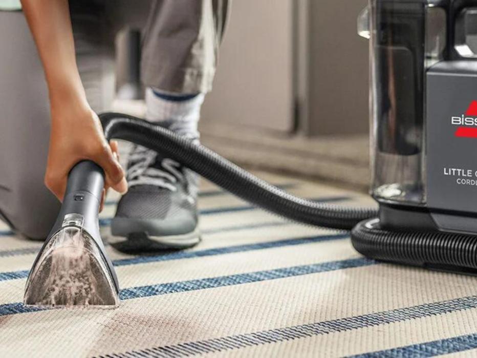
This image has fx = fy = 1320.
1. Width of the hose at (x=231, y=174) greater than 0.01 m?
Yep
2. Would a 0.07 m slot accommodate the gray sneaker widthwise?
Nope
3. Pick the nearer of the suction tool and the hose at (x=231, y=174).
The suction tool
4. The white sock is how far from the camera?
Approx. 1.76 m
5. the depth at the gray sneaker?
Approx. 1.68 m
